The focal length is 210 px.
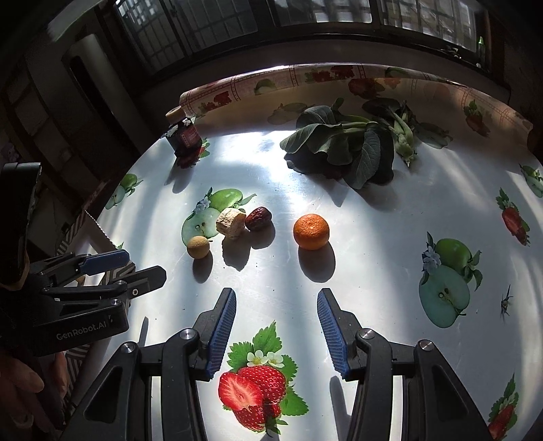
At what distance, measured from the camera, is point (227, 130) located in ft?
1.197

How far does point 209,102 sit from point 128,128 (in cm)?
156.7

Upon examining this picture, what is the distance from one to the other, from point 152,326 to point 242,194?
0.612 feet

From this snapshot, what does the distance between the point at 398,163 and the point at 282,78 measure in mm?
258

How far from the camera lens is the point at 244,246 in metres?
0.209

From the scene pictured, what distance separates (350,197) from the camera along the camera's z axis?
209mm

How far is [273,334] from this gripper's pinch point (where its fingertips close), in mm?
49

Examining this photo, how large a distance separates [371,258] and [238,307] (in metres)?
0.125

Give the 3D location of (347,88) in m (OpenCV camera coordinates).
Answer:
(0.150, -0.307, 0.319)

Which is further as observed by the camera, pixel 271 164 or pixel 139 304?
pixel 271 164

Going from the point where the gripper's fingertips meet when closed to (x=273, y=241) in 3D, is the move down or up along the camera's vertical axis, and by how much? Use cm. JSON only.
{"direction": "up", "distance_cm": 3.6}

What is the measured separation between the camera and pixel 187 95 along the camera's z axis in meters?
0.374

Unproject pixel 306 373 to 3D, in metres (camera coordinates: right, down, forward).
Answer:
(0.025, 0.102, 0.136)

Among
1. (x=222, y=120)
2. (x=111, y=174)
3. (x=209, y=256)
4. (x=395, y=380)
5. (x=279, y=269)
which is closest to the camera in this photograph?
(x=395, y=380)

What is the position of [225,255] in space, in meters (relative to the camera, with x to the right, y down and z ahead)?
(-0.049, 0.015, 0.209)

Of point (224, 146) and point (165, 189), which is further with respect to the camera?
point (224, 146)

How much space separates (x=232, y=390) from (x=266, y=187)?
0.715 feet

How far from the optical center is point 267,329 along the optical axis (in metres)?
0.161

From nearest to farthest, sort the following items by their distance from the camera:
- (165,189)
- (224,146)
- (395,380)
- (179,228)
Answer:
1. (395,380)
2. (179,228)
3. (165,189)
4. (224,146)

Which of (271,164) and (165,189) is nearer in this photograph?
(271,164)

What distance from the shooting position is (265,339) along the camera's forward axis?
0.516ft

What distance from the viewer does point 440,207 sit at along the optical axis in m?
0.175

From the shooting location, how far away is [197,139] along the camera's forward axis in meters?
0.345

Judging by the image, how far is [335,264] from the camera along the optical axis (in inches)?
6.95

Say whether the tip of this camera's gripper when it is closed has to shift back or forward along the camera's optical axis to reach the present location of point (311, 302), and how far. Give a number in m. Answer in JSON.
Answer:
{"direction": "forward", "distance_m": 0.036}

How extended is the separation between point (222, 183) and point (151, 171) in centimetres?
20.9

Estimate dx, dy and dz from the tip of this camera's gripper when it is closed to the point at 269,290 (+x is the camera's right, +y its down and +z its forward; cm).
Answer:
(-0.4, 0.7, 4.9)
